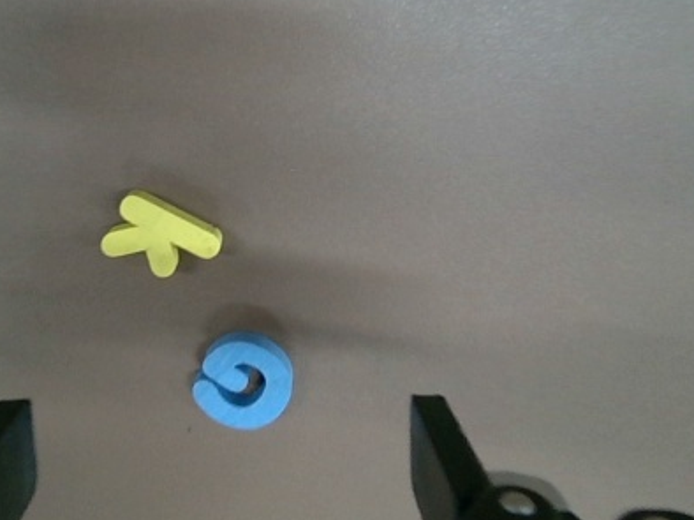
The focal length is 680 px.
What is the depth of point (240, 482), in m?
0.239
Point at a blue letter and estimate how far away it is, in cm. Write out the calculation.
Location: (242, 381)
Opposite edges: (228, 425), (264, 337)
Size in the image = sqrt((264 - 228)^2 + (425 - 337)^2) = 95 px
Real size ≈ 3.3 cm
Distance = focal length * real size / size in the image = 680 * 3.3 / 95 = 23.6 cm
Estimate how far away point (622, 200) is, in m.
0.210
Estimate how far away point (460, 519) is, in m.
0.111
